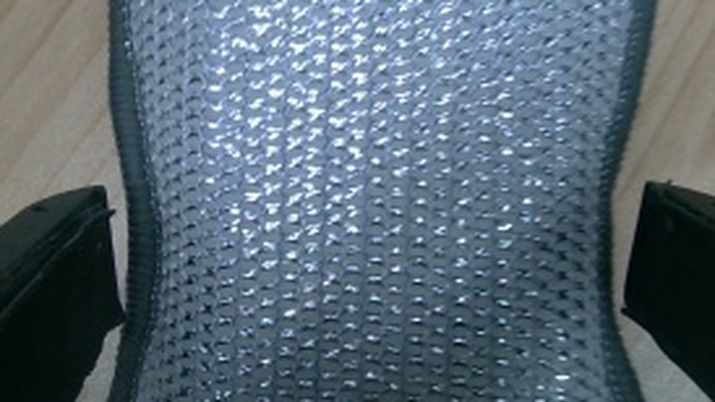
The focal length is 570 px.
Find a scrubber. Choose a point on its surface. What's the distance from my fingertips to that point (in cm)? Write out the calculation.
Where the fingertips would meet: pixel (359, 212), depth ≈ 11.4 cm
Scrubber: pixel (369, 186), depth ≈ 9.5 cm
Forward = object depth - fingertip depth = 9.5 - 11.4 = -1.9 cm
Right of the fingertips ≈ 0.0 cm
Down from the fingertips ≈ -0.6 cm
Distance = √(forward² + right² + down²) = √((-1.9)² + 0.0² + (-0.6)²) = 2.0 cm
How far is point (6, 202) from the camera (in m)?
0.117
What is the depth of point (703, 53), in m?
0.109
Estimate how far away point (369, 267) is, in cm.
9.4
